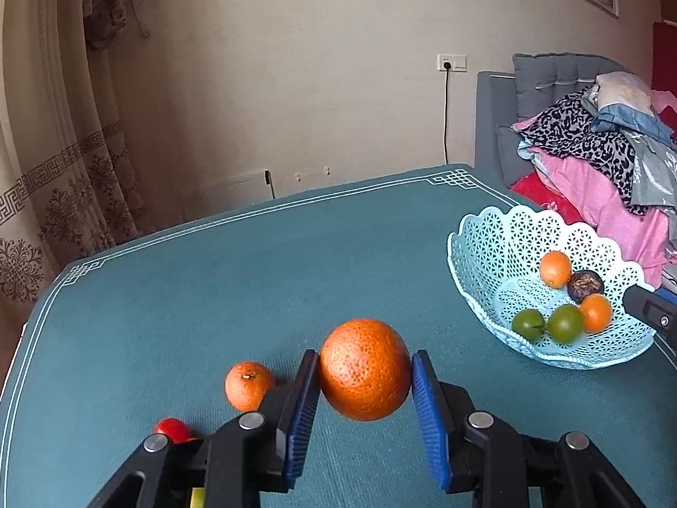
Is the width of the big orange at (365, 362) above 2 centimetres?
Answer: Yes.
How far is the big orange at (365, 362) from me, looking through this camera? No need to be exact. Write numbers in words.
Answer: Eleven centimetres.
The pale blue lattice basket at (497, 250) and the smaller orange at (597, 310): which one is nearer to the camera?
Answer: The smaller orange.
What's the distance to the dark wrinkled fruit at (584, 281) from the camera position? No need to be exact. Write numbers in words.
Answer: Twenty-seven centimetres.
